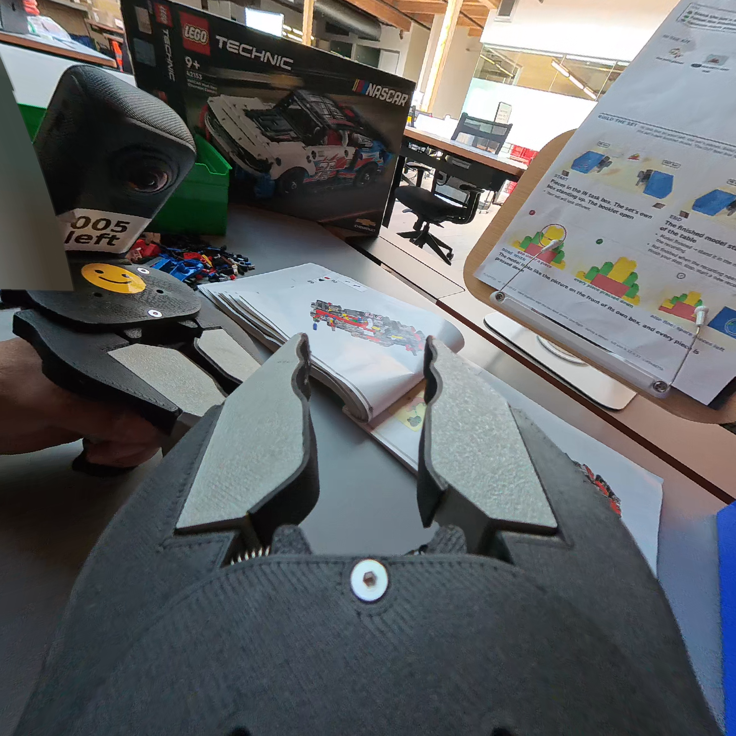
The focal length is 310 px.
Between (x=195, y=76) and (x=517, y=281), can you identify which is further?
(x=195, y=76)

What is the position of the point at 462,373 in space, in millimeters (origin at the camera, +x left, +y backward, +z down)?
(-33, -108, 2)

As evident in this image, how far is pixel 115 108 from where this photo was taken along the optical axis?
11.0cm

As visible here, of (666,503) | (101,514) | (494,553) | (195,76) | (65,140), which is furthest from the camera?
(195,76)

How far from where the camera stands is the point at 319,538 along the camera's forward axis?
20.7 cm

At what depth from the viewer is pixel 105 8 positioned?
13.082 ft

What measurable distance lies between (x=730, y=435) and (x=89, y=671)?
656mm

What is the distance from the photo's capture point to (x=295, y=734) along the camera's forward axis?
36mm

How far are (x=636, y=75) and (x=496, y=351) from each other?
1.176 ft

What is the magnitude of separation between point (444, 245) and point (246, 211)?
2348 mm

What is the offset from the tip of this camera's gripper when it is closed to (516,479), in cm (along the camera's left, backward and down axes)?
(-3.4, 8.2, 4.0)

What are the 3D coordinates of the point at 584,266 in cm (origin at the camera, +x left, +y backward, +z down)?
(-26.0, -37.0, -12.1)

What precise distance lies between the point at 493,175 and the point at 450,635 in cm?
196.7

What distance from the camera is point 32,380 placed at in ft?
0.476

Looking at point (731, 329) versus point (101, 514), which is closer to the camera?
point (101, 514)

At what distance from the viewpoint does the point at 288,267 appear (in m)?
0.485

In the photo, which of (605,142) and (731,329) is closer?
(731,329)

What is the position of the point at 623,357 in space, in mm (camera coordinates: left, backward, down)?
(-280, -338, -11)

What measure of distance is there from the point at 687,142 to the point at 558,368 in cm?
27.7

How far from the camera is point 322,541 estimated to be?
0.677ft

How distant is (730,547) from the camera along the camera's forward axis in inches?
10.39

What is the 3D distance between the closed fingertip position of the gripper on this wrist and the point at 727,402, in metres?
0.394

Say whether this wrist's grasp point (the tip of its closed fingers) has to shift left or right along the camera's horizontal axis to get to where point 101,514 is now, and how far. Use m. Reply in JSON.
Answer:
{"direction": "left", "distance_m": 0.162}

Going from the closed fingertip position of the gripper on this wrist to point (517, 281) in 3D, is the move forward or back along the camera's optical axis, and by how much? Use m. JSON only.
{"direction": "forward", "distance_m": 0.247}

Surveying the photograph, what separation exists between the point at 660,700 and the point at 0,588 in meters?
0.260

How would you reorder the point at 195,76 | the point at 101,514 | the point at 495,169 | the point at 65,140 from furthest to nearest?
the point at 495,169 > the point at 195,76 > the point at 101,514 > the point at 65,140

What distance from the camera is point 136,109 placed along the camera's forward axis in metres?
0.116
